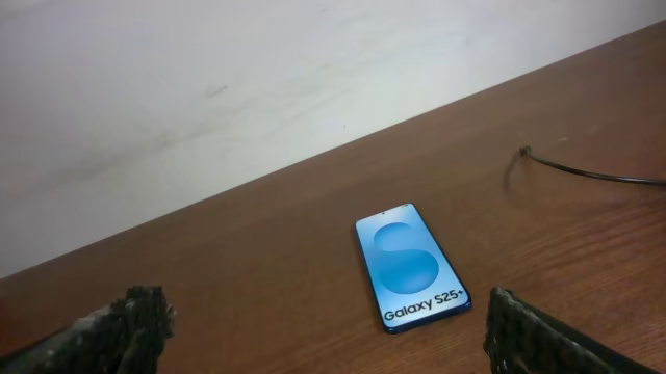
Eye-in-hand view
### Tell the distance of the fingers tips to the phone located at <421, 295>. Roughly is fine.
Looks like 22 centimeters.

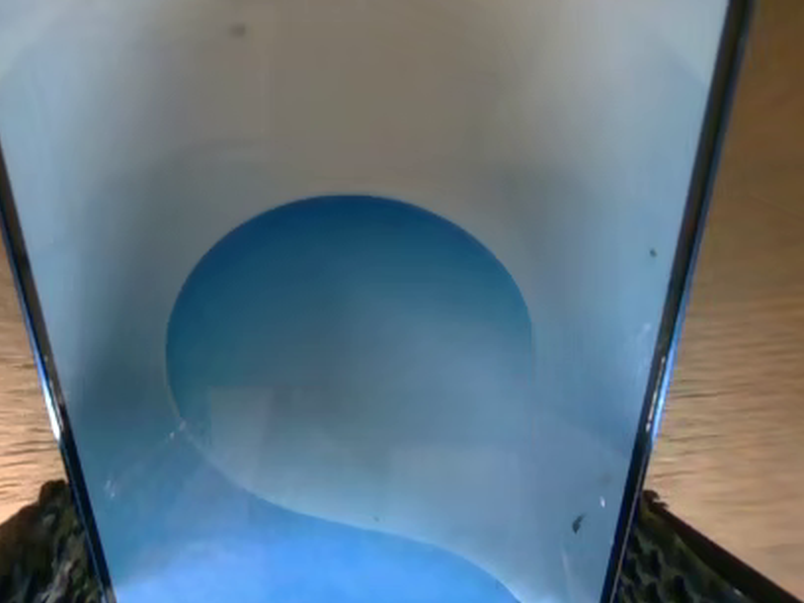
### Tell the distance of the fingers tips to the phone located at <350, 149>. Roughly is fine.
Looks like 6 centimeters.

